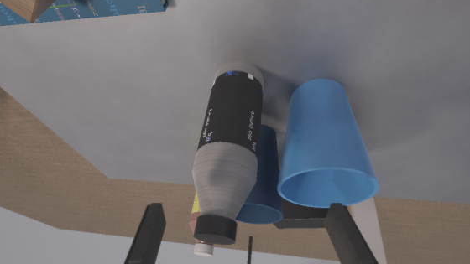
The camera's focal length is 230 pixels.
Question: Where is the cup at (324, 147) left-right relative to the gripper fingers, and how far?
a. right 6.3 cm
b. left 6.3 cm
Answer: a.

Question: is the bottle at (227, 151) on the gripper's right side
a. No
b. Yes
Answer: a.

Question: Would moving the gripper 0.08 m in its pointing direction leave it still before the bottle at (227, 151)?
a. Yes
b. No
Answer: b.

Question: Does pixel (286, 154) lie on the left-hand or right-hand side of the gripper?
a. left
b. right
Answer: b.

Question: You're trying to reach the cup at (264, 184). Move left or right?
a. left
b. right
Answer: b.

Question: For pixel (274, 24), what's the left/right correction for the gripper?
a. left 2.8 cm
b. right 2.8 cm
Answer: b.

